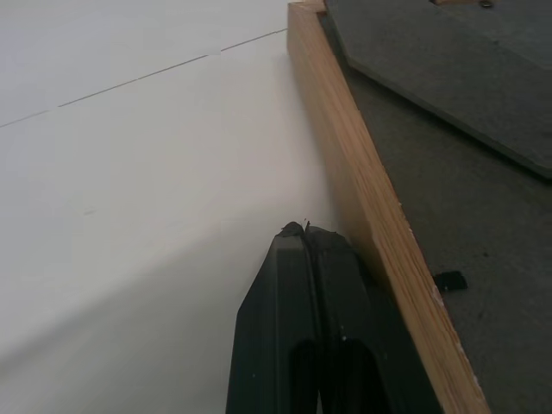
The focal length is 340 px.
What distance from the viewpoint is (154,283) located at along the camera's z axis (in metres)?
0.105

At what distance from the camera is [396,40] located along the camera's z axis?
123mm

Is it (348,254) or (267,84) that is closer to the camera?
(348,254)

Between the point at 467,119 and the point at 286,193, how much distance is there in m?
0.062

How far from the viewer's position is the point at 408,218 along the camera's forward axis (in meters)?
0.096

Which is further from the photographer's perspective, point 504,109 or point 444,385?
point 504,109

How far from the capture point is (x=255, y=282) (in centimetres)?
7.4

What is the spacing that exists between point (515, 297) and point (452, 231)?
2.1 centimetres

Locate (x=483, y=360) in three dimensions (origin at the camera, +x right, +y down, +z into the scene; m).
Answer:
(0.048, 0.034, 0.077)

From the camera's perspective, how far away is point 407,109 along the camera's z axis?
0.378 ft

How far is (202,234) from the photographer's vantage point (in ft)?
0.367

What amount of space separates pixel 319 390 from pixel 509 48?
5.98 inches

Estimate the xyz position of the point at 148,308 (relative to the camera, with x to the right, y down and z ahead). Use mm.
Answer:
(-37, 29, 101)

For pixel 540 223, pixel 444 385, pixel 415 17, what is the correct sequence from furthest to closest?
pixel 415 17
pixel 540 223
pixel 444 385

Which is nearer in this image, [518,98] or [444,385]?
[444,385]

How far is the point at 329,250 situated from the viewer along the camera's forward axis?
0.240 ft

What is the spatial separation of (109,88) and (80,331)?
11.4 centimetres

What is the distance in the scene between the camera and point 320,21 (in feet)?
0.418

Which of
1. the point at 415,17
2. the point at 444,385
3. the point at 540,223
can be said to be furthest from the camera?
the point at 415,17

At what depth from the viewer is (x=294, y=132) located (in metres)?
0.136

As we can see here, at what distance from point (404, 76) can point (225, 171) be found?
0.231 feet

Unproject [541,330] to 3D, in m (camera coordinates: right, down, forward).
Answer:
(0.063, 0.028, 0.079)

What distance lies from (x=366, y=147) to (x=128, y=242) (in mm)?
81
